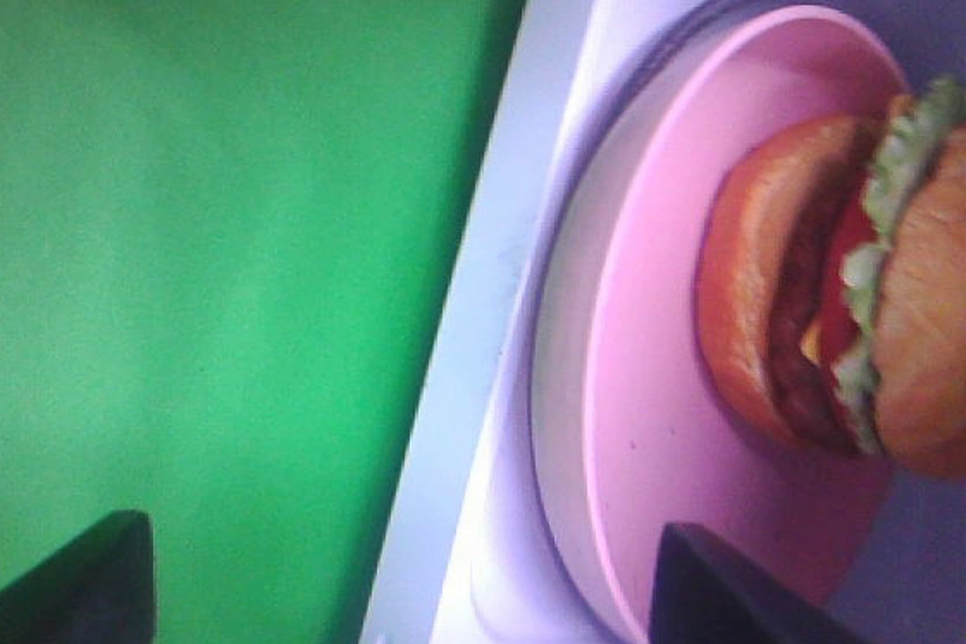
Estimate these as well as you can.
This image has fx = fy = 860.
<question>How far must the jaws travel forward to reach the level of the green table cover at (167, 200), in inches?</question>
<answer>4.3 in</answer>
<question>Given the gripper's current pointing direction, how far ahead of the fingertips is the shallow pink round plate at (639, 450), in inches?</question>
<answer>5.3 in</answer>
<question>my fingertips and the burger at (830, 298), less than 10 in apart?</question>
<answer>yep</answer>
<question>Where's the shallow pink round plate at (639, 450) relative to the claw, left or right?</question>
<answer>right</answer>
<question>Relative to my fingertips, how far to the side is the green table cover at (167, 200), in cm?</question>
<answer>left by 5.8 cm</answer>
